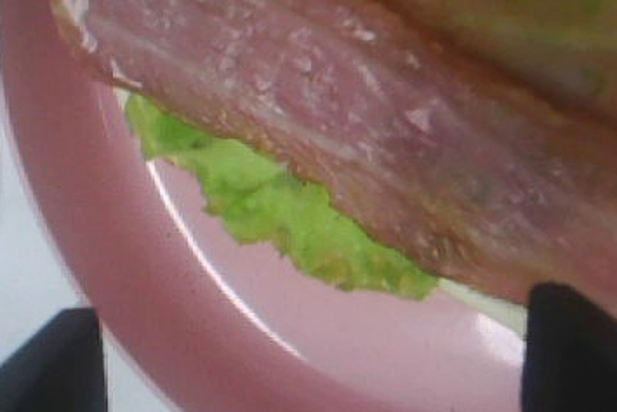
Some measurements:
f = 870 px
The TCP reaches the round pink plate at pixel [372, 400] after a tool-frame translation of twenty millimetres right, sixty-seven millimetres down and seventy-six millimetres forward.
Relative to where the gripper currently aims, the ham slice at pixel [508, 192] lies thirty-nine millimetres right and six millimetres up.
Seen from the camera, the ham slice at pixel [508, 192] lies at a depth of one hundred fifty-seven millimetres.
